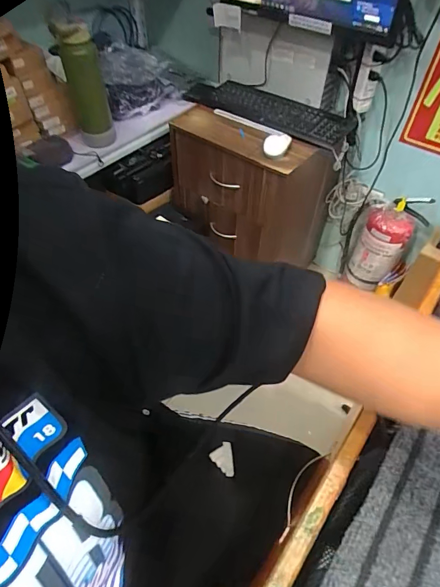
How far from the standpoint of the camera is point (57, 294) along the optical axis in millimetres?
211

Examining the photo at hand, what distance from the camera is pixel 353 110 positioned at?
3.620 ft

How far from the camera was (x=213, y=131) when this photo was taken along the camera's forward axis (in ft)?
3.594

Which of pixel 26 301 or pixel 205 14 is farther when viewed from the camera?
pixel 205 14

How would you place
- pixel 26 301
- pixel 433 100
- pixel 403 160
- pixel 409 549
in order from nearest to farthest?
pixel 26 301
pixel 409 549
pixel 433 100
pixel 403 160

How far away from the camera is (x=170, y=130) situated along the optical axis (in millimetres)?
1130

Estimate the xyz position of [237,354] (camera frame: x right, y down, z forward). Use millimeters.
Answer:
(13, 46, 282)

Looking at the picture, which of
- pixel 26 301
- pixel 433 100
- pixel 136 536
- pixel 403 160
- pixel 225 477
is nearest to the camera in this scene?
pixel 26 301

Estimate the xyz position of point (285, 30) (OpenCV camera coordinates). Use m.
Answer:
(0.176, -0.714, 1.022)

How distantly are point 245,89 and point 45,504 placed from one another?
1.275m

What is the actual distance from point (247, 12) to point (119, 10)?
63.3cm

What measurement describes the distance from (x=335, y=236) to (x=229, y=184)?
21.45 inches

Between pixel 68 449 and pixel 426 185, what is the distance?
126.6cm

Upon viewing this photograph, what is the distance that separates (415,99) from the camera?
1051 millimetres

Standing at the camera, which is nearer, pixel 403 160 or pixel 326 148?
pixel 326 148

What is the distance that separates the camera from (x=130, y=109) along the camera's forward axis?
3.852ft

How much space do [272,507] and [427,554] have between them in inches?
8.49

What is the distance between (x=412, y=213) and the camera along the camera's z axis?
45.74 inches

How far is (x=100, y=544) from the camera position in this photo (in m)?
0.285

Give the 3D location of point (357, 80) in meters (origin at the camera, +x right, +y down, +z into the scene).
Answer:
(0.388, -0.598, 1.060)

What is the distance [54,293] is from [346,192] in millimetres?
1282

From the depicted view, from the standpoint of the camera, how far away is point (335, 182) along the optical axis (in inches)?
49.87
